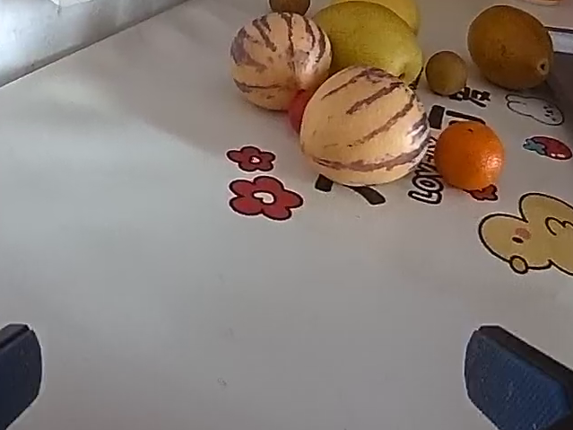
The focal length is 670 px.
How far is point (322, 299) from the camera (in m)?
0.228
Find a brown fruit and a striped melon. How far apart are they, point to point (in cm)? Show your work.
Brown fruit: pixel (508, 43), depth ~ 38.7 cm
Striped melon: pixel (364, 125), depth ~ 26.4 cm
Offset in the image plane ~ 13.0 cm
Depth offset = 38.7 - 26.4 = 12.3 cm
Distance = sqrt(offset in the image plane**2 + depth offset**2) = sqrt(13.0**2 + 12.3**2) = 17.9 cm
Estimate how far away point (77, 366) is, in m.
0.186
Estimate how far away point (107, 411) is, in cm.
17.5
